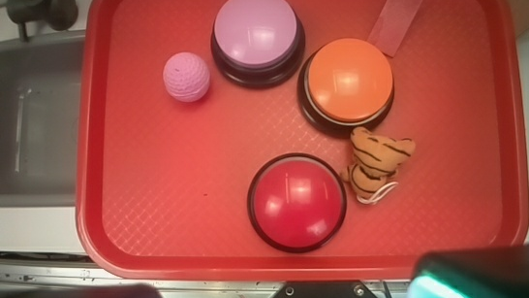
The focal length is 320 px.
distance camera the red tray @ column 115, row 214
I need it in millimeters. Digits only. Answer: 287
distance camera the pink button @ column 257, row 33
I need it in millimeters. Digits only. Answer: 263
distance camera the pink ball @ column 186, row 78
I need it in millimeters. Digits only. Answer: 265
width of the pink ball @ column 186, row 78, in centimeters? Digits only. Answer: 3.9
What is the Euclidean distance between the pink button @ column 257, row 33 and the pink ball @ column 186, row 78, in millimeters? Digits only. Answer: 70
